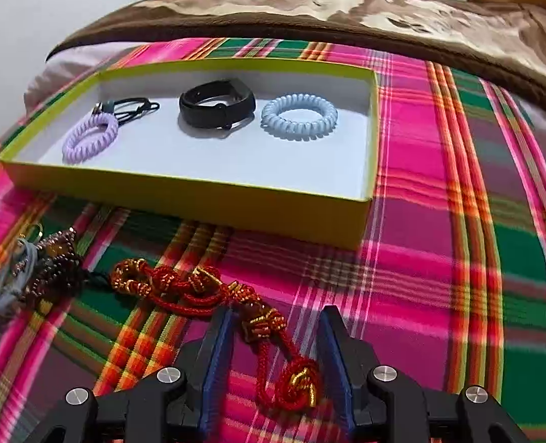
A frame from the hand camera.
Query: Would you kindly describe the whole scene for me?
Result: A shallow yellow-green box with a white inside sits on a brightly coloured plaid cloth, holding a purple coil tie, a thin black looped item, a black wristband and a light blue coil tie. In front of the box are a knotted red and gold cord and a cluster of dark and grey items at the left edge. Two dark gripper fingers reach in from the bottom, and a brown and cream patterned fabric lies in the background.
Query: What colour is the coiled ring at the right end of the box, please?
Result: The coiled ring is light blue.
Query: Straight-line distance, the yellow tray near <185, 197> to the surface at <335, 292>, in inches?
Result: 3.2
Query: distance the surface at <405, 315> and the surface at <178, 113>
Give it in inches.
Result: 8.6
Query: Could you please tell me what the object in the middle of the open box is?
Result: It is a black wristband that looks like a fitness tracker.
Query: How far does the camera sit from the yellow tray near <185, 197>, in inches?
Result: 5.7
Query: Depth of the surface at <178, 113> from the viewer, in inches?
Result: 9.3
